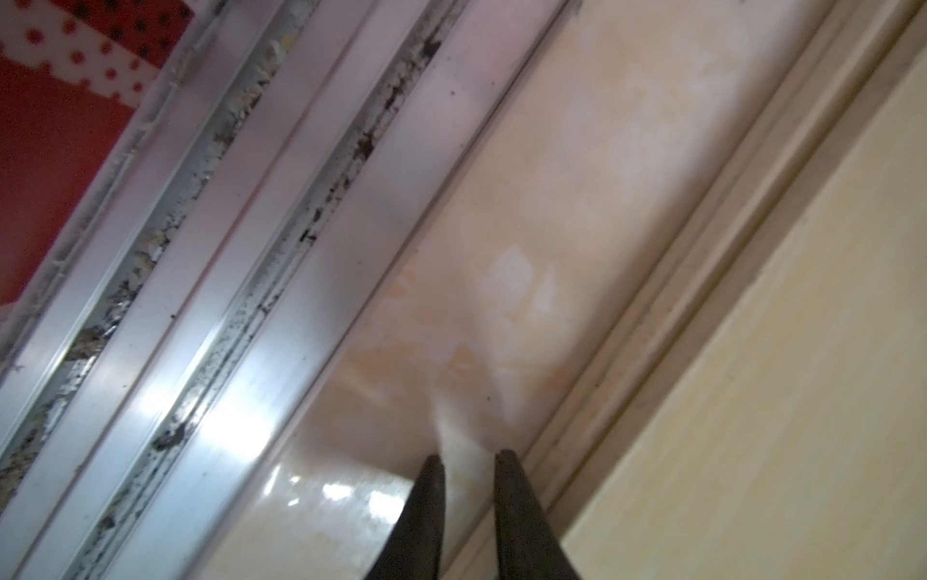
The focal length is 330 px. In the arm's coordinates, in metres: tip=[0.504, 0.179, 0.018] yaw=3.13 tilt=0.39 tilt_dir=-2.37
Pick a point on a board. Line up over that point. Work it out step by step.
Board: at (778, 376)
Spot straight below the gripper: (465, 463)
Gap right in the image ≈ 0.094 m
Gap up in the image ≈ 0.023 m
Image right, in the arm's axes = (cos(yaw), sin(yaw)) = (cos(3.13), sin(3.13)) = (-1.000, 0.012)
Image up, in the arm's axes = (-sin(yaw), cos(yaw)) = (-0.012, -1.000)
Move = gap right × image right + gap up × image up = 0.094 × (-1.000, 0.012) + 0.023 × (-0.012, -1.000) = (-0.094, -0.022) m
Target = tip + move = (0.504, 0.179) + (-0.094, -0.022) = (0.410, 0.157) m
Length of the move = √((-0.094)² + (-0.022)²) = 0.097 m
Lined up before moving (within 0.02 m)? 0.097 ≥ 0.02, so no
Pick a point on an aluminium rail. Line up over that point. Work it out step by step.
Aluminium rail: at (226, 301)
Spot straight below the gripper: (465, 463)
Gap right in the image ≈ -0.064 m
Gap up in the image ≈ 0.047 m
Image right, in the arm's axes = (cos(yaw), sin(yaw)) = (cos(3.13), sin(3.13)) = (-1.000, 0.012)
Image up, in the arm's axes = (-sin(yaw), cos(yaw)) = (-0.012, -1.000)
Move = gap right × image right + gap up × image up = -0.064 × (-1.000, 0.012) + 0.047 × (-0.012, -1.000) = (0.063, -0.048) m
Target = tip + move = (0.504, 0.179) + (0.063, -0.048) = (0.567, 0.131) m
Length of the move = √(0.063² + (-0.048)²) = 0.079 m
Lined up before moving (within 0.02 m)? 0.079 ≥ 0.02, so no
